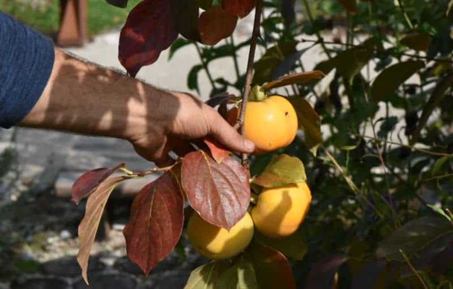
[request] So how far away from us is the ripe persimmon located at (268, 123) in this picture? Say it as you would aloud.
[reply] four feet
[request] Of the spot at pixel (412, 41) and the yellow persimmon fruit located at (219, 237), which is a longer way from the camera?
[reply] the spot at pixel (412, 41)
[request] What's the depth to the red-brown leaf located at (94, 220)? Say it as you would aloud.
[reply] four feet
